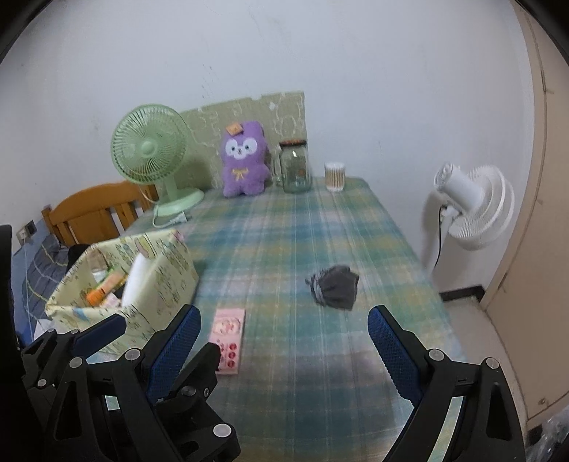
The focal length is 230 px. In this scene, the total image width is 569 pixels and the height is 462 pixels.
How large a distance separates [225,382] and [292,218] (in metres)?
0.359

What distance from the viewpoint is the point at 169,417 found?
5.6 centimetres

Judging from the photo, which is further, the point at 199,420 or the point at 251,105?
the point at 251,105

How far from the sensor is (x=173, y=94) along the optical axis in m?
0.565

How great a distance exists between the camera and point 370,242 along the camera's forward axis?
38.1cm

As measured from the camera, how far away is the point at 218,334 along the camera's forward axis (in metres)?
0.239

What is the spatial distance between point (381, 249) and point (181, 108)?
0.691m

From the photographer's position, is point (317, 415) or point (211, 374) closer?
point (211, 374)

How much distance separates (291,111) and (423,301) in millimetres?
593

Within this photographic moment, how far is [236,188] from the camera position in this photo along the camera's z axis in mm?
617

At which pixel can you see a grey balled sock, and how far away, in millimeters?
(335,286), 253 millimeters

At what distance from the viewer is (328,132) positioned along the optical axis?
2.066 ft

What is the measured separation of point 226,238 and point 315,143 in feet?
1.340

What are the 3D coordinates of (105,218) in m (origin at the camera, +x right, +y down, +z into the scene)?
(-0.796, -0.071, 0.774)

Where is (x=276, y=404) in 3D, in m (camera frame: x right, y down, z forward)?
(-0.008, 0.166, 0.170)

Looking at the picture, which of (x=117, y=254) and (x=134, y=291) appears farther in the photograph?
(x=117, y=254)

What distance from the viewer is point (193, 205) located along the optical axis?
629mm

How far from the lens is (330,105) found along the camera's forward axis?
586 millimetres
